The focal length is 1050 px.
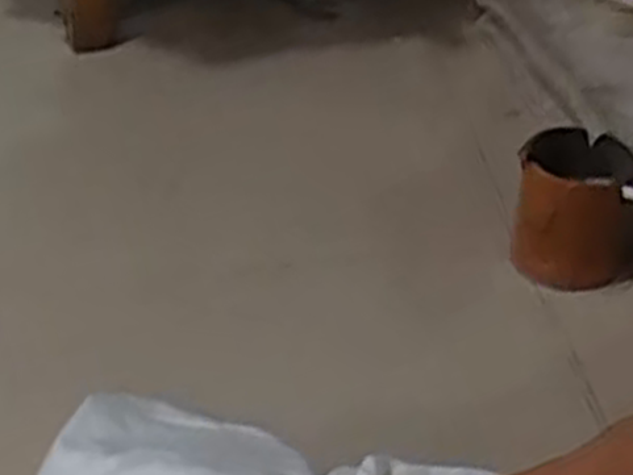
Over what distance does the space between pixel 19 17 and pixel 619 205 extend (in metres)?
0.722

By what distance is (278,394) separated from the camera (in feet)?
2.364

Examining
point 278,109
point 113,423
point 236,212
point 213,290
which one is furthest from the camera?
point 278,109

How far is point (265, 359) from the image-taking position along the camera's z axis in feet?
2.454

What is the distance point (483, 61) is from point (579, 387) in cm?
46.7

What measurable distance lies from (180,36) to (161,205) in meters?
0.299

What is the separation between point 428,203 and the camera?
91.7cm

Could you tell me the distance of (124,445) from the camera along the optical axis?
60.3cm

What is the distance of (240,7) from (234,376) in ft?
1.965

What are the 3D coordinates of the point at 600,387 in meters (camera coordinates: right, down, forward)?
(0.197, 0.104, 0.738)

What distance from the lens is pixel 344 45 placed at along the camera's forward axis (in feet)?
3.671

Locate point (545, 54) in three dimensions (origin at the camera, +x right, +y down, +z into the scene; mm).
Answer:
(213, -170, 971)

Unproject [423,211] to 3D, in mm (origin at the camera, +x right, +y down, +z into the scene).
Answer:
(92, -23, 906)

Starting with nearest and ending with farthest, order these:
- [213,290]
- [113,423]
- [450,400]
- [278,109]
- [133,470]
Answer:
[133,470], [113,423], [450,400], [213,290], [278,109]

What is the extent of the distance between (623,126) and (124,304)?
0.433 metres

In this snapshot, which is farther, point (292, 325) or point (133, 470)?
point (292, 325)

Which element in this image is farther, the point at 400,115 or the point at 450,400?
the point at 400,115

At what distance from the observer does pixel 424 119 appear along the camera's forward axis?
1016mm

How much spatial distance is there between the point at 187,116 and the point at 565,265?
1.332 feet

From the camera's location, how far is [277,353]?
0.755 meters

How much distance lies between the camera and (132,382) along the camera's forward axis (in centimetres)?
70.3

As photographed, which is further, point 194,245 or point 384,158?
point 384,158

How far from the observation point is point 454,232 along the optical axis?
0.878 metres
